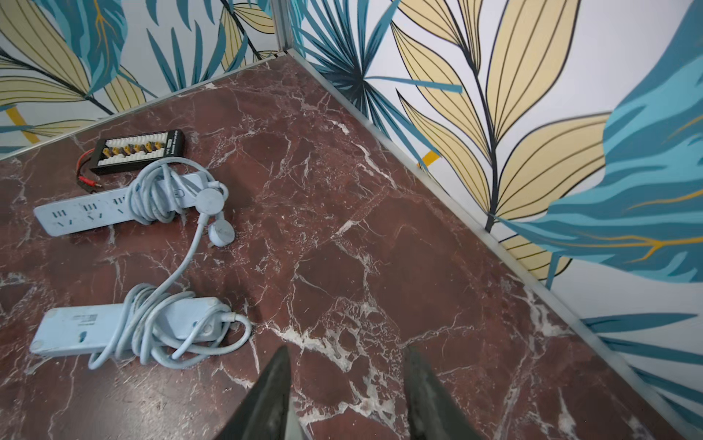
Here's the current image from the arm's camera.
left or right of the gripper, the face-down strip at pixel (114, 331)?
Left.

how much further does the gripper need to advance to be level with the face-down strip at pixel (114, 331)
~120 millimetres.

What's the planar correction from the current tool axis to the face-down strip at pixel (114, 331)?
250 millimetres left, 134 millimetres down.

